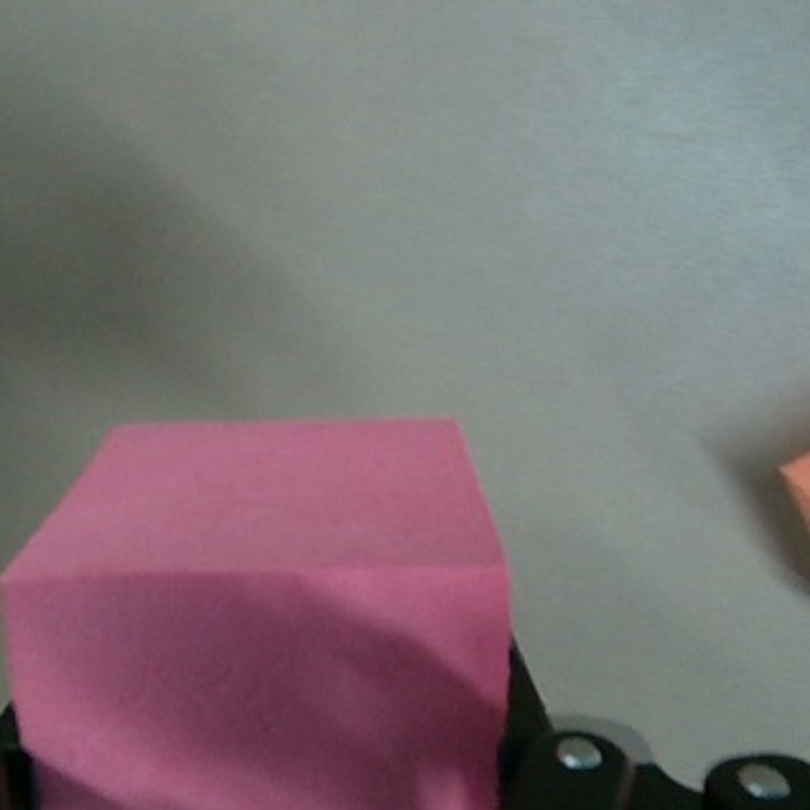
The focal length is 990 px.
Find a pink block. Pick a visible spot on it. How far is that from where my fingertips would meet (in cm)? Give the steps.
Where the fingertips would meet: at (287, 653), depth ≈ 16.4 cm
Pink block: at (258, 610), depth ≈ 11.1 cm
Forward = object depth - fingertip depth = 11.1 - 16.4 = -5.3 cm
Right of the fingertips ≈ 0.0 cm
Down from the fingertips ≈ -2.4 cm
Straight-line distance = sqrt(forward^2 + right^2 + down^2) = sqrt((-5.3)^2 + 0.0^2 + (-2.4)^2) = 5.8 cm
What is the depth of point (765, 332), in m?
0.306
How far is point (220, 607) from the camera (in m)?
0.111
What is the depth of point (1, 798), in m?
0.105
